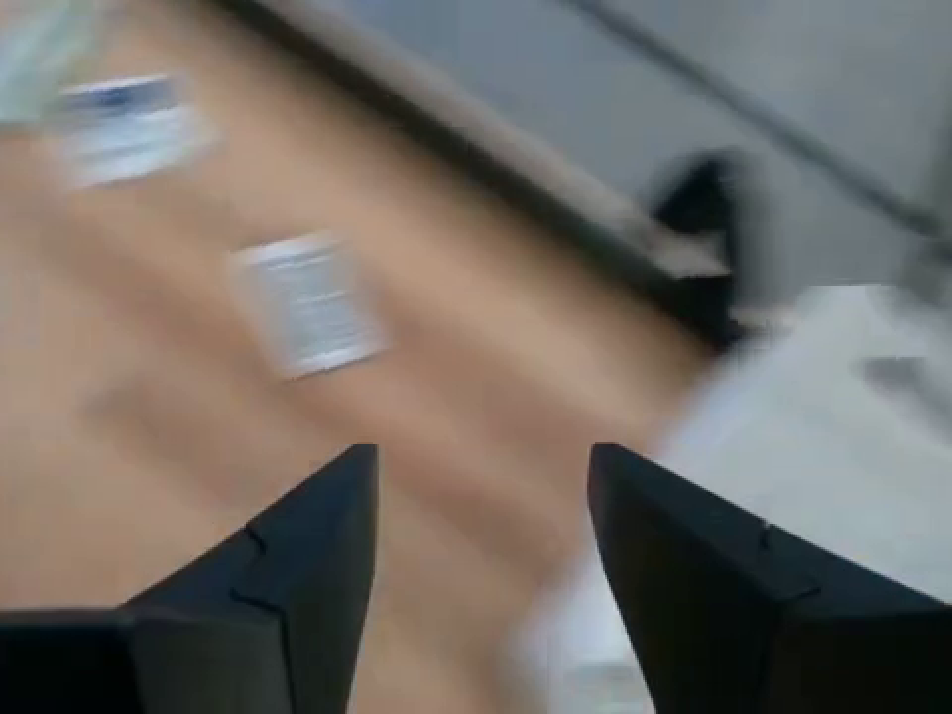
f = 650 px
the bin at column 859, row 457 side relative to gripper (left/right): right
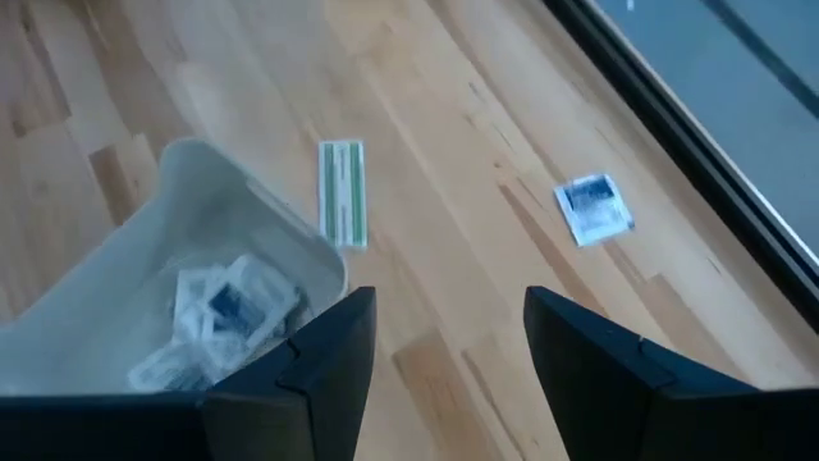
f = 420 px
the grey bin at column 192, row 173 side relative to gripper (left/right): left
